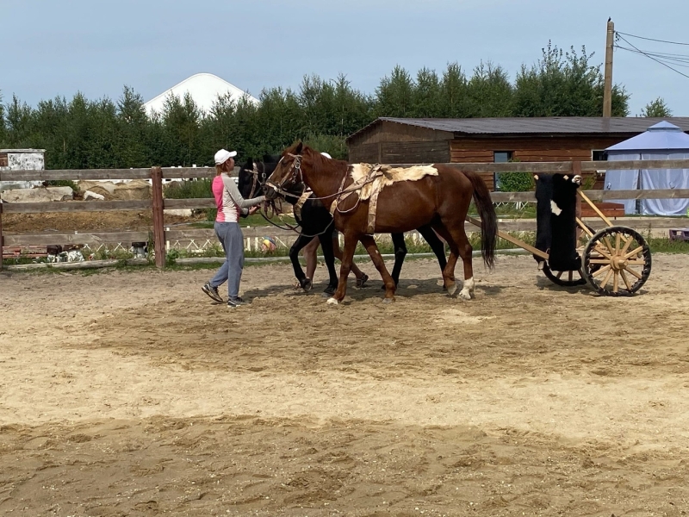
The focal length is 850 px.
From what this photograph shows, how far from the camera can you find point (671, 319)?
8672 mm

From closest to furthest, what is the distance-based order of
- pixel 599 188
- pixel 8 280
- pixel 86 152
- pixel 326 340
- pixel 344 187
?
pixel 326 340 → pixel 344 187 → pixel 8 280 → pixel 599 188 → pixel 86 152

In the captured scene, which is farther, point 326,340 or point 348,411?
point 326,340

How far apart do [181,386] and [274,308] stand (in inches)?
137

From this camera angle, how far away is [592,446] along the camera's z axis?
4.86 m

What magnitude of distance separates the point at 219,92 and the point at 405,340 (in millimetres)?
53578

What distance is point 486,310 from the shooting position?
31.1 ft

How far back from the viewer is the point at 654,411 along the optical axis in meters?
5.55

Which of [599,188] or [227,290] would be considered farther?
[599,188]

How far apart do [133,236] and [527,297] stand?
22.3 ft

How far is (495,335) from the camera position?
8.09m

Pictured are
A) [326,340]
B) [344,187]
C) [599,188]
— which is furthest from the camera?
[599,188]

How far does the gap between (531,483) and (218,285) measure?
257 inches

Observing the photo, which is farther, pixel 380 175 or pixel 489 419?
pixel 380 175

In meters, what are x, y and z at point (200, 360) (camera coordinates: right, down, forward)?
(-1.24, 0.88, 7.31)

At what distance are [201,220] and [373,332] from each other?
18.0 m

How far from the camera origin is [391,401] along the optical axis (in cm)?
590

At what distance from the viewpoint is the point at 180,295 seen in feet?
36.2

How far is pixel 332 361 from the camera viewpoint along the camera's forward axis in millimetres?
7184

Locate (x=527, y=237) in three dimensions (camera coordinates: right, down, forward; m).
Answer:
(3.20, -0.37, 14.84)

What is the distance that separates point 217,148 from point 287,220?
25.1 meters

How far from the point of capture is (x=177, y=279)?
1263 centimetres

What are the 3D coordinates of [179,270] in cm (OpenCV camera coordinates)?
(-263, 20, 1355)
